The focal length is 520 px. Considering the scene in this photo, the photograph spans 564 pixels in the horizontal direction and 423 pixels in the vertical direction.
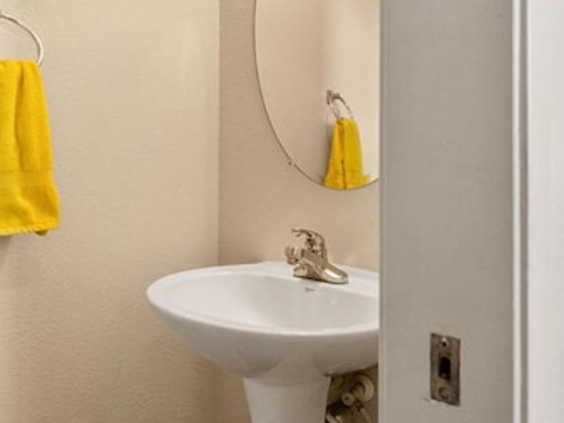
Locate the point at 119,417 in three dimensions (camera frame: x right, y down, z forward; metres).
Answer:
(-0.44, 0.56, 1.52)

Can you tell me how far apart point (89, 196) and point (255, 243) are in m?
0.48

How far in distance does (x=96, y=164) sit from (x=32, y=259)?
28 centimetres

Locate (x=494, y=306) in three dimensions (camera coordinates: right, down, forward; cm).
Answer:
(18, 8, 43)

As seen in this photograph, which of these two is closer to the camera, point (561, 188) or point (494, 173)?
point (494, 173)

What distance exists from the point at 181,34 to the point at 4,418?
1.10 metres

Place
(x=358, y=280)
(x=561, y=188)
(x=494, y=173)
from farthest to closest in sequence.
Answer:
(x=358, y=280) → (x=561, y=188) → (x=494, y=173)

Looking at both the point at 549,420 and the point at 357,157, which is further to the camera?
the point at 357,157

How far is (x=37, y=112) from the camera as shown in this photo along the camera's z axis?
48.5 inches

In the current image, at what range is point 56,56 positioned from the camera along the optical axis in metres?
1.34

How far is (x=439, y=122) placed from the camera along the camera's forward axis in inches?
17.8

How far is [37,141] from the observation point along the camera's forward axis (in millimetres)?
1233

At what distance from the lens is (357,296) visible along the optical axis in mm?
1203

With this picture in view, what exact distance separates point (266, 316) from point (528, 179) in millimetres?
1035

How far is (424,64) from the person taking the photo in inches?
18.0

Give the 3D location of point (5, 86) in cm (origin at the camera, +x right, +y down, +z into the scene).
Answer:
(-59, -28, 119)

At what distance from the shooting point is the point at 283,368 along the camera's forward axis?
1.01m

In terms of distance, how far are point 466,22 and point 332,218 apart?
1.01 metres

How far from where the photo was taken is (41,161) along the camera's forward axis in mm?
1241

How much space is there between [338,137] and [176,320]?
66cm

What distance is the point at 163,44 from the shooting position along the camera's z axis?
5.05 ft

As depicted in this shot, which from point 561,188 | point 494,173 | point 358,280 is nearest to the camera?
point 494,173

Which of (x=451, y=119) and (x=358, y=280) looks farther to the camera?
(x=358, y=280)
